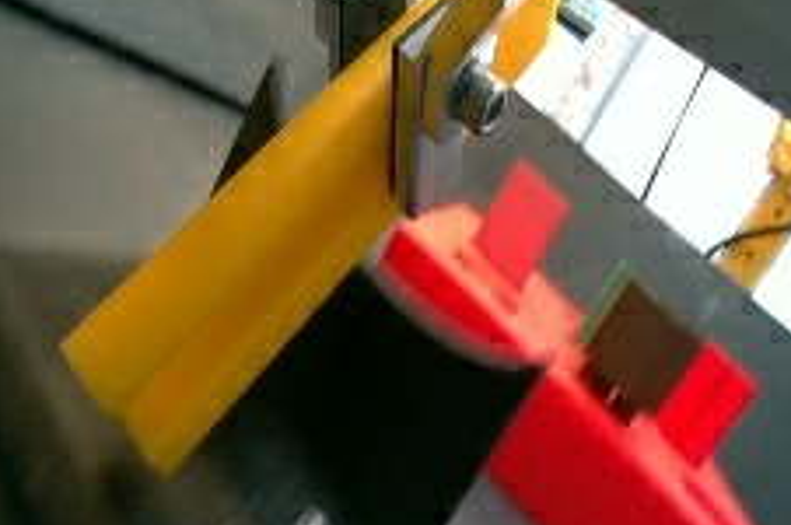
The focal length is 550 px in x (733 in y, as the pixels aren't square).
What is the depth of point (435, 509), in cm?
15.4
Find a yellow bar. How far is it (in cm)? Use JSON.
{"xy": [169, 351], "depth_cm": 10.9}
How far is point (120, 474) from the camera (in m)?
0.127
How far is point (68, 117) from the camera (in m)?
0.244
